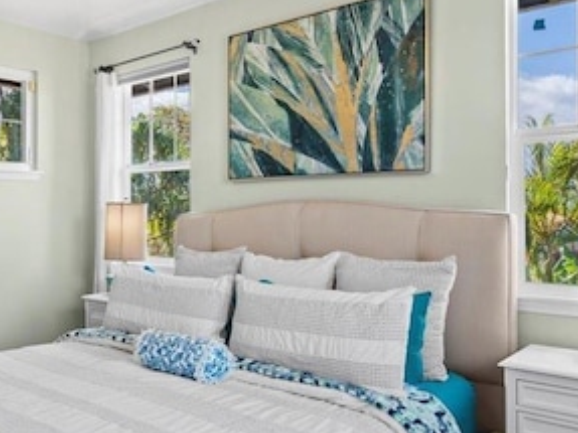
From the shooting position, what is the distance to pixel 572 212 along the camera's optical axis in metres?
2.99

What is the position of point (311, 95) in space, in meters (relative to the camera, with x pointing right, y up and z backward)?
(0.10, 0.67, -3.52)

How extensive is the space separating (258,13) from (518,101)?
156 cm

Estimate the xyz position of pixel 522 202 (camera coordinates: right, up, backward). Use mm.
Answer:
(1010, 63, -3039)

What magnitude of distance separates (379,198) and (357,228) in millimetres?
243

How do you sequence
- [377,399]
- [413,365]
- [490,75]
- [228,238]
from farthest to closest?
[228,238] → [490,75] → [413,365] → [377,399]

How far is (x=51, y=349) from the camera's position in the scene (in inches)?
107

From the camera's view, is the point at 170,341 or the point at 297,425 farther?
the point at 170,341

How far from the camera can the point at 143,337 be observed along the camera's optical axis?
2.56 metres

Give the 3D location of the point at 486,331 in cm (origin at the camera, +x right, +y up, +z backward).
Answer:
(80, -49, -283)

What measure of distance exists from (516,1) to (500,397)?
1754 millimetres

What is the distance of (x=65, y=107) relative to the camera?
15.0ft

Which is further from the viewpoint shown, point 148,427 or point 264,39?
point 264,39

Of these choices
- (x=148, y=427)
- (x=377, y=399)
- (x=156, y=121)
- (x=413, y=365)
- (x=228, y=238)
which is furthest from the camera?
(x=156, y=121)

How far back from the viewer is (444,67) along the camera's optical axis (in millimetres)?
3138

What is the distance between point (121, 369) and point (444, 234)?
1545 mm

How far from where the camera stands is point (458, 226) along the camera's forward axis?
2926mm

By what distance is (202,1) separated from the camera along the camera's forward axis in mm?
3978

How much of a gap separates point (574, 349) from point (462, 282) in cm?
49

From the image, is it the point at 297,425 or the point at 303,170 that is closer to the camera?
the point at 297,425

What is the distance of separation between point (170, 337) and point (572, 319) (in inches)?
65.7

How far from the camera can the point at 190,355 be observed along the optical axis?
240cm

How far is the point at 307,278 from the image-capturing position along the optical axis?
291cm
